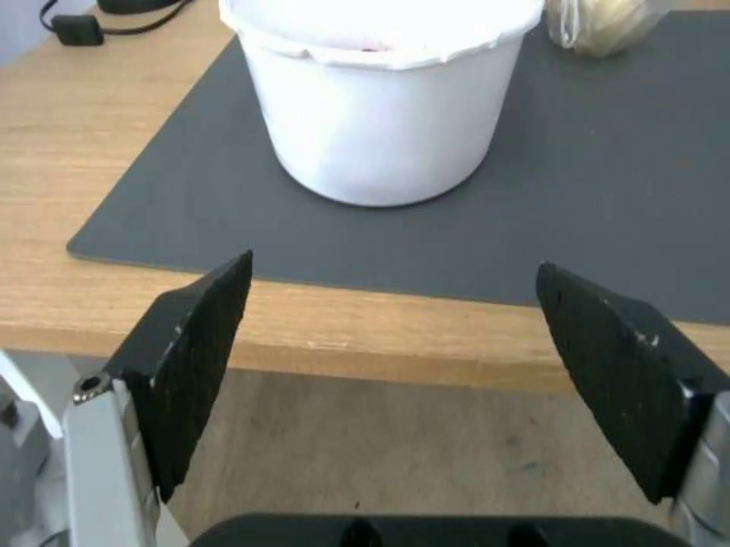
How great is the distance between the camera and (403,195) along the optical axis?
264mm

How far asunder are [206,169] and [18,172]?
176 mm

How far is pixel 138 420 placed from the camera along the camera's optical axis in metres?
0.08

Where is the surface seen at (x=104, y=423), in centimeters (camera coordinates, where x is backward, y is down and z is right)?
(-6.8, 2.1, -4.8)

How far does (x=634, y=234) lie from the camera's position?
0.26 meters

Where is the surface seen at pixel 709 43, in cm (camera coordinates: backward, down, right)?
(-43.1, -20.6, 41.4)

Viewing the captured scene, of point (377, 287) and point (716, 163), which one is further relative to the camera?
point (716, 163)

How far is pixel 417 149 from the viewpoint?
23.6 cm

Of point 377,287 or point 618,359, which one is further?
point 377,287

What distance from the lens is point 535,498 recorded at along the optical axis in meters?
0.87

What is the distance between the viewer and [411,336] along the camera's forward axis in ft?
0.70

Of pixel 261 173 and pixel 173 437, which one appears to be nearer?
pixel 173 437

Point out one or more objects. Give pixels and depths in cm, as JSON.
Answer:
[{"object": "bowl", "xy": [385, 99], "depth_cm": 21.2}]

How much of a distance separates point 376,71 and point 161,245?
0.18m

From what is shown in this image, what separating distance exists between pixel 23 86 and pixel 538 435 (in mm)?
1119

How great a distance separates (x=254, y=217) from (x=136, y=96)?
0.777 feet

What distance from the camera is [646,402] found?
0.264ft

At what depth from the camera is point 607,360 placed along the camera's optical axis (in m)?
0.09
